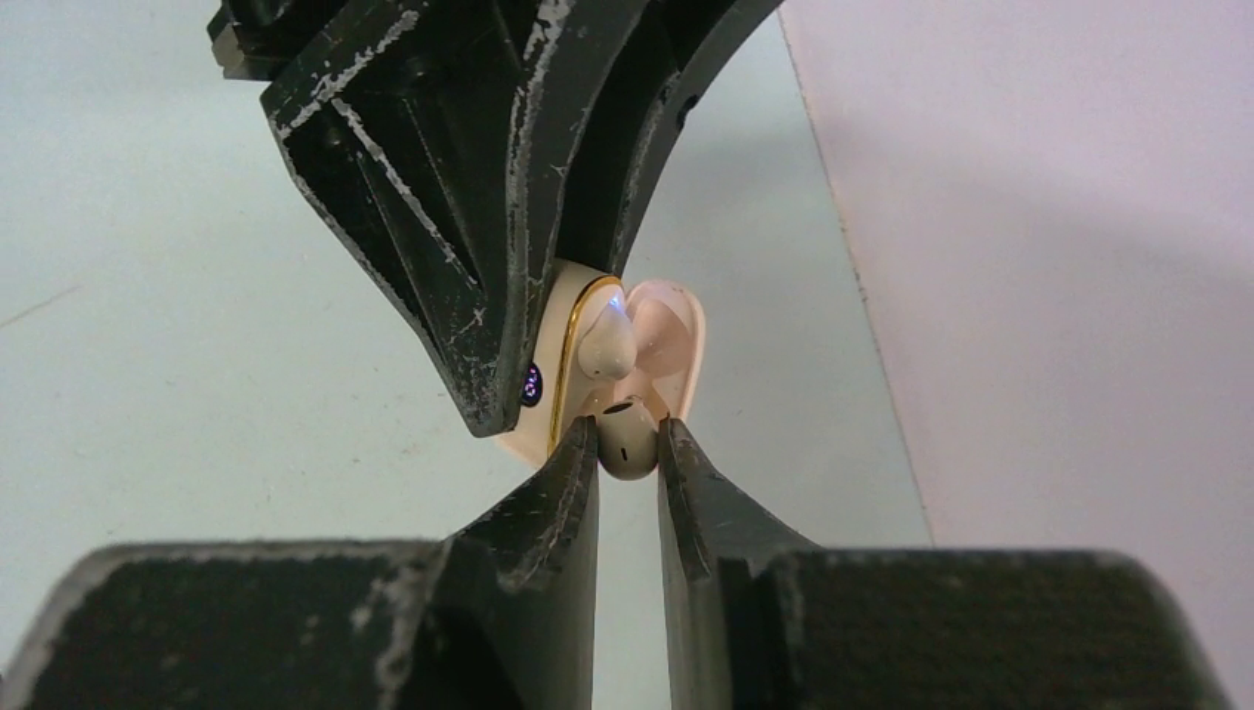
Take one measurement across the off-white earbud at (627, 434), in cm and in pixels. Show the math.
Physical size ≈ 1.8 cm
Endpoints: (627, 398), (627, 479)
Size in the image = 479 - 398 = 81 px
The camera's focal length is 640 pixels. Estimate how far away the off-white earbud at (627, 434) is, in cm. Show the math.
Depth = focal length × physical size / size in the image = 640 × 1.8 / 81 = 14.2 cm
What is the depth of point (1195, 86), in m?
0.480
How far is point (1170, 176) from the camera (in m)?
0.505
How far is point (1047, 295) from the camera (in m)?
0.591
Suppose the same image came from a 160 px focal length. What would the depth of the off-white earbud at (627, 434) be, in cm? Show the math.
Depth = focal length × physical size / size in the image = 160 × 1.8 / 81 = 3.6 cm
